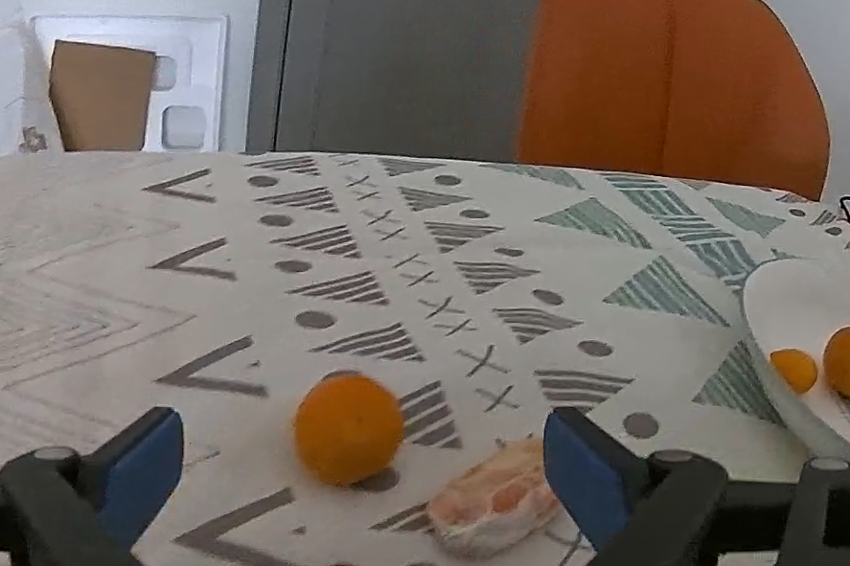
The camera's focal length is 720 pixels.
Which has more distance from the camera: the tablecloth near (68, 301) or the loose orange near (348, 427)?
1) the tablecloth 2) the loose orange
1)
What's the actual width across the loose orange near (348, 427)?
1) 0.114 m 2) 0.055 m 3) 0.079 m 4) 0.039 m
4)
